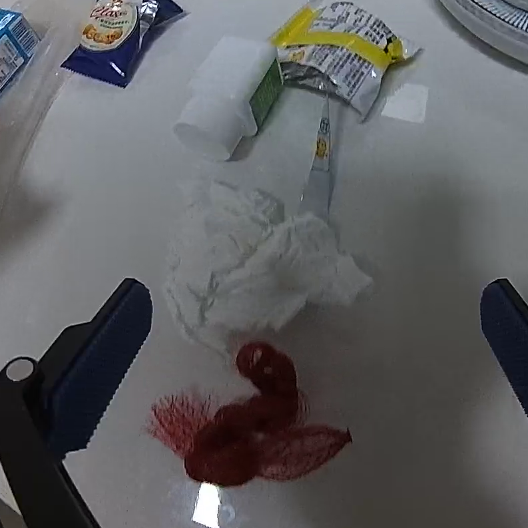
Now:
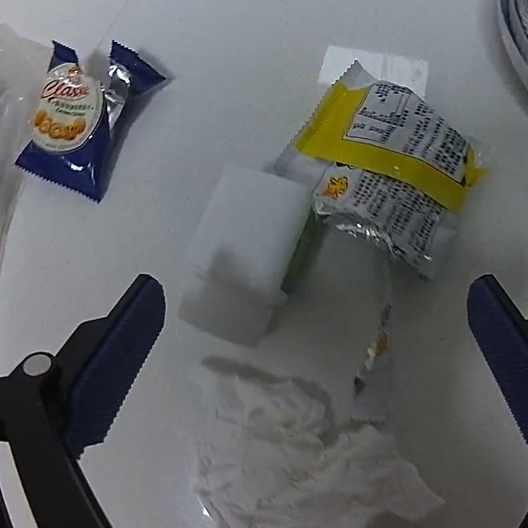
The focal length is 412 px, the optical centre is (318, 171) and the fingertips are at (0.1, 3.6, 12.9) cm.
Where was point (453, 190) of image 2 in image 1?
[378, 54]
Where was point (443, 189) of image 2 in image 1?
[370, 52]
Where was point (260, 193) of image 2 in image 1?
[241, 46]
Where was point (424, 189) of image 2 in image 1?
[355, 50]
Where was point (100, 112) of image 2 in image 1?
[134, 25]
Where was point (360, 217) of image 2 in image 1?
[309, 66]
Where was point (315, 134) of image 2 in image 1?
[286, 34]
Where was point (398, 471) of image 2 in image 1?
[334, 256]
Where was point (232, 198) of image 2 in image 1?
[222, 51]
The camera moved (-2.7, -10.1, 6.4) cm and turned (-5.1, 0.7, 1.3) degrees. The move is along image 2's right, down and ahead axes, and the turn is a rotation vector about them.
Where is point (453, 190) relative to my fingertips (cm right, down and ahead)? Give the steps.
In image 1: (378, 54)
Lens distortion: small
Corrected for the turn = (378, 54) rotated by (5.1, -0.7, -1.3) degrees = (371, 12)
Parallax in y = 12 - 190 = -178 px
Pixels from centre = 12 - 171 = -159 px
Depth = (focal length * move down - pixels from centre * move ahead) / parallax = (412 * (-10.1) - (-159) * 6.4) / (-178) = (-4161.2 - (-1017.6)) / (-178) = -3143.6 / (-178) = 17.7 cm
Right of the camera ~ 6.0 cm
Down from the camera ~ 0.9 cm
Offset = (right, down, depth) - fingertips = (6.0, 0.9, 17.7) - (0.1, 3.6, 12.9) = (5.9, -2.7, 4.8) cm
Between the fingers? no
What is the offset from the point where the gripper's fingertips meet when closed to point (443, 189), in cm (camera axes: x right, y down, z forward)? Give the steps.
In image 1: (370, 52)
Lens distortion: small
Corrected for the turn = (370, 52) rotated by (5.1, -0.7, -1.3) degrees = (363, 10)
Parallax in y = 10 - 189 = -179 px
Pixels from centre = 10 - 171 = -161 px
Depth = (focal length * move down - pixels from centre * move ahead) / parallax = (412 * (-10.1) - (-161) * 6.4) / (-179) = (-4161.2 - (-1030.4)) / (-179) = -3130.8 / (-179) = 17.5 cm
Right of the camera ~ 5.5 cm
Down from the camera ~ 0.8 cm
Offset = (right, down, depth) - fingertips = (5.5, 0.8, 17.5) - (0.1, 3.6, 12.9) = (5.4, -2.8, 4.6) cm
Between the fingers? no
